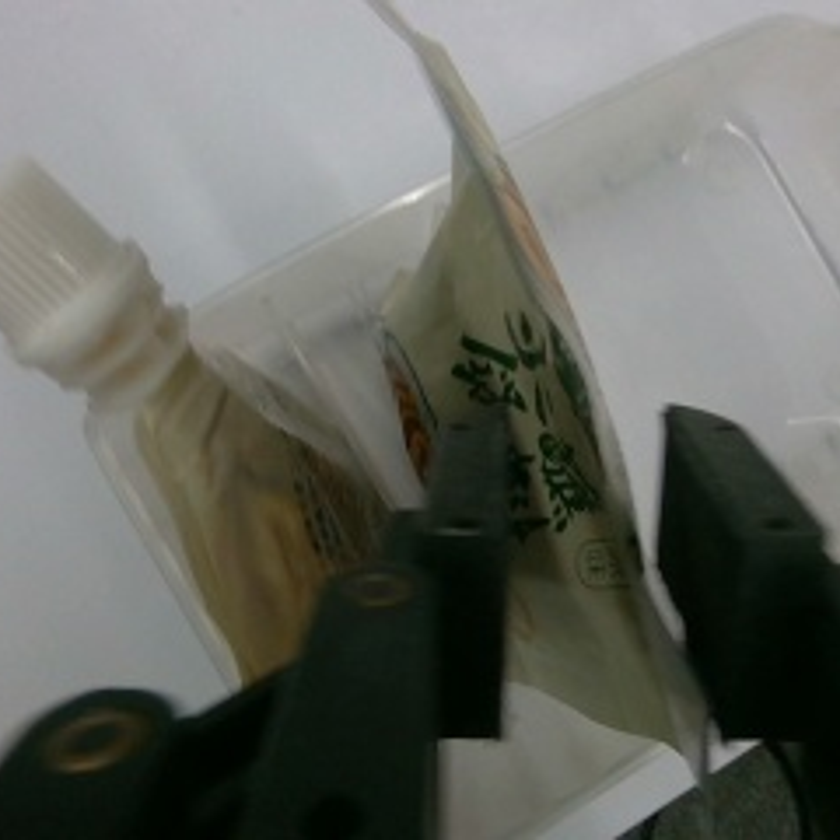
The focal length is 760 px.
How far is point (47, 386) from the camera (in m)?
0.24
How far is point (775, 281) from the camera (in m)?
0.27
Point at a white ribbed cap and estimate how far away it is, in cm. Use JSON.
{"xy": [61, 285], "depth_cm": 8.9}
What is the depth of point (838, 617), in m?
0.07
